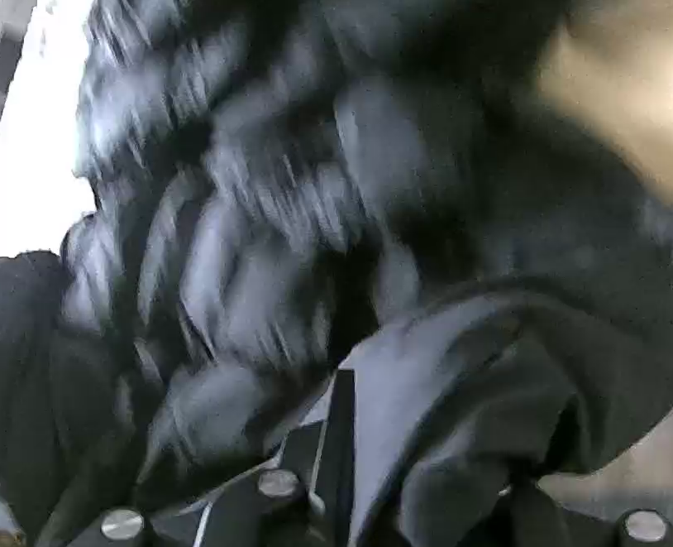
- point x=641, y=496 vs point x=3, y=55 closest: point x=641, y=496
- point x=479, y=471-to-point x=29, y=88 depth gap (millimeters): 808
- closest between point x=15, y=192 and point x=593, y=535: point x=593, y=535
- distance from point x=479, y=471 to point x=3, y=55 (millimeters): 2111
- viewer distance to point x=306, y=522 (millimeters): 80
